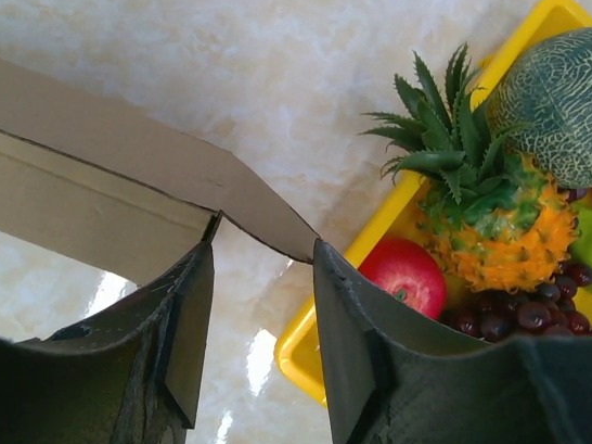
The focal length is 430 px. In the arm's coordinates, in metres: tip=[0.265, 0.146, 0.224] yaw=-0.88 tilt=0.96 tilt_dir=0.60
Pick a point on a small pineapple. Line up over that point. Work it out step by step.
Small pineapple: at (497, 216)
Spot straight below the gripper: (232, 237)
Error right in the picture: about 0.166 m
Error up in the picture: about 0.016 m
Picture right, in the arm's axes = (cos(yaw), sin(yaw)) = (cos(-0.88), sin(-0.88)) = (0.637, -0.771)
Picture up, in the arm's axes = (-sin(yaw), cos(yaw)) = (0.771, 0.637)
Move = error right * picture right + error up * picture up = 0.166 * (0.637, -0.771) + 0.016 * (0.771, 0.637) = (0.118, -0.118) m
Goal = tip + move = (0.265, 0.146) + (0.118, -0.118) = (0.383, 0.028) m
Length of the move = sqrt(0.118^2 + (-0.118)^2) = 0.167 m
Lined up before the move (within 0.02 m)? 0.167 >= 0.02, so no
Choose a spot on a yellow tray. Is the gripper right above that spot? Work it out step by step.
Yellow tray: at (557, 14)
Spot straight below the gripper: (232, 237)
Error right in the picture: about 0.256 m
Error up in the picture: about 0.181 m
Picture right, in the arm's axes = (cos(yaw), sin(yaw)) = (cos(-0.88), sin(-0.88)) = (0.637, -0.771)
Picture up, in the arm's axes = (-sin(yaw), cos(yaw)) = (0.771, 0.637)
Move = error right * picture right + error up * picture up = 0.256 * (0.637, -0.771) + 0.181 * (0.771, 0.637) = (0.303, -0.082) m
Goal = tip + move = (0.265, 0.146) + (0.303, -0.082) = (0.568, 0.064) m
Length of the move = sqrt(0.303^2 + (-0.082)^2) = 0.314 m
Lined up (within 0.02 m)? 0.314 >= 0.02, so no
